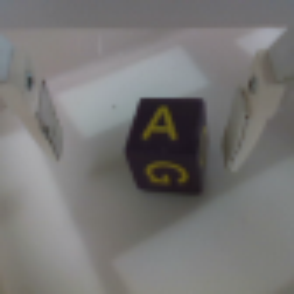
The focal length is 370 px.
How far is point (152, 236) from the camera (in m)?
0.154
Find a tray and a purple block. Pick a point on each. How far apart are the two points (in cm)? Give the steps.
Tray: at (71, 229), depth ≈ 16.2 cm
Purple block: at (173, 148), depth ≈ 14.0 cm
Difference in the image plane ≈ 5.6 cm
Depth difference = 16.2 - 14.0 = 2.2 cm
Distance = √(difference in the image plane² + depth difference²) = √(5.6² + 2.2²) = 6.0 cm
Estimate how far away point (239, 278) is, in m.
0.137
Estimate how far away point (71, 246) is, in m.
0.156
